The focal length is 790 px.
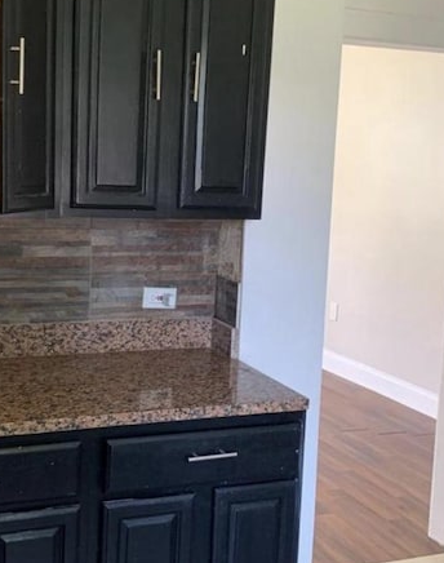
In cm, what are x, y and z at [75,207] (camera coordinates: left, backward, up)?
(43, -227, 22)

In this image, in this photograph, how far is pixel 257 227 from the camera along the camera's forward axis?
2618 mm

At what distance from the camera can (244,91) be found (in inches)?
94.6

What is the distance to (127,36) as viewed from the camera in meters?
2.25

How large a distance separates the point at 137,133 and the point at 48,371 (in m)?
0.77

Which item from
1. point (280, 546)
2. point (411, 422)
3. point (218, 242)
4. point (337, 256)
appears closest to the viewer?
point (280, 546)

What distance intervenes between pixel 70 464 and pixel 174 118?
3.41 ft

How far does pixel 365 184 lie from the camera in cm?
598

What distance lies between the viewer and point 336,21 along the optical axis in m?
2.63

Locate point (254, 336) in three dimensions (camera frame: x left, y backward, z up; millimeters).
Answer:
(-109, -2669, -184)

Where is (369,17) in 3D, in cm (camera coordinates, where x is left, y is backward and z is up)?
(-53, -291, 96)

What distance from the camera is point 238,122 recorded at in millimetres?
2409

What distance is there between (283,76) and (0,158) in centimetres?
101

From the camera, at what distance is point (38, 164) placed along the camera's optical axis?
216 cm

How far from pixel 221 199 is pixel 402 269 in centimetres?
340

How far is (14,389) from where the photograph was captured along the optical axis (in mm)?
2186

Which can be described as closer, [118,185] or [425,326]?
[118,185]

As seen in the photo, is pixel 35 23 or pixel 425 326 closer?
pixel 35 23

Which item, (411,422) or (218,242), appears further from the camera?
(411,422)

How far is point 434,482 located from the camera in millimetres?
3554

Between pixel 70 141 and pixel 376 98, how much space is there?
13.2 ft

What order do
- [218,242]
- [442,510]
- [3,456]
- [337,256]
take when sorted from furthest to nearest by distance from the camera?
[337,256]
[442,510]
[218,242]
[3,456]

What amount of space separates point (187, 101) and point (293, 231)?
1.98 ft
